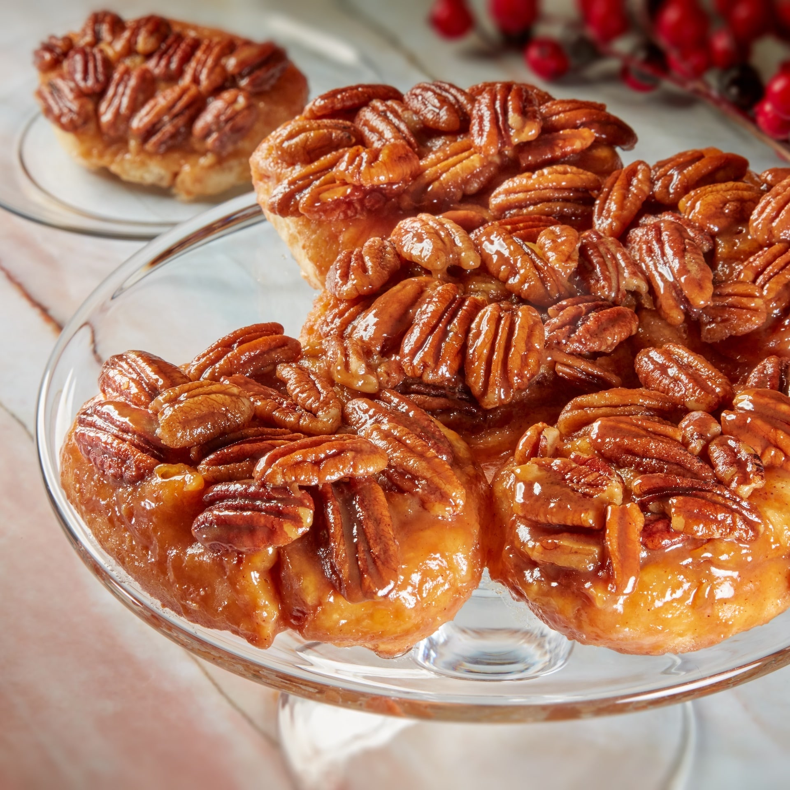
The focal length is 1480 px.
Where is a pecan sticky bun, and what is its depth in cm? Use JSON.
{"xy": [276, 497], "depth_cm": 33.6}
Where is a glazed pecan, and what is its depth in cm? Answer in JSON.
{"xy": [699, 506], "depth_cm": 33.8}
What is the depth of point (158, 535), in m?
0.346
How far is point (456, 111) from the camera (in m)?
0.450
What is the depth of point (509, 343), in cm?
37.9
